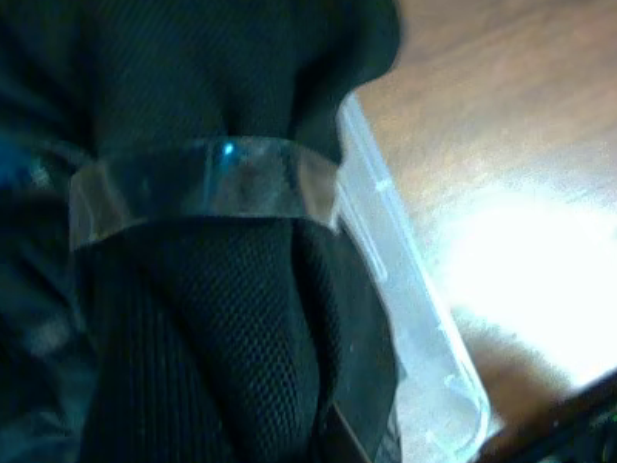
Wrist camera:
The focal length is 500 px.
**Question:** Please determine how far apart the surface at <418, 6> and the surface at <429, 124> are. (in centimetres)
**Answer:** 9.2 centimetres

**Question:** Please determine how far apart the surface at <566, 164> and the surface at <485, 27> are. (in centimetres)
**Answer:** 13.6 centimetres

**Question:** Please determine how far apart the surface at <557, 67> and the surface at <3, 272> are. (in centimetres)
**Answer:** 44.2 centimetres

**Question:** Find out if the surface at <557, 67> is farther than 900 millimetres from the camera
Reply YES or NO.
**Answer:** NO

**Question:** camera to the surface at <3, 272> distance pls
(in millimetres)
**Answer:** 239 millimetres

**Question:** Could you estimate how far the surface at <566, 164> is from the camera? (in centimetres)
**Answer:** 44.3 centimetres

